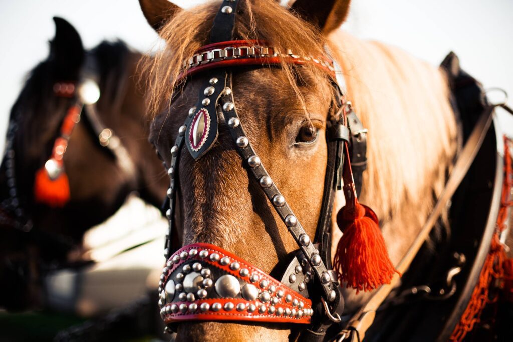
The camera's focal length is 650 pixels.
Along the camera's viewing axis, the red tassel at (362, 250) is 35.6 inches out.
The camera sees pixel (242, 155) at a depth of 33.2 inches.
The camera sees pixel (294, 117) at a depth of 34.1 inches.
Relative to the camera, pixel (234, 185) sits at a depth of 33.0 inches.
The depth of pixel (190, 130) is 34.1 inches.
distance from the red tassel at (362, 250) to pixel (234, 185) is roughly 8.2 inches
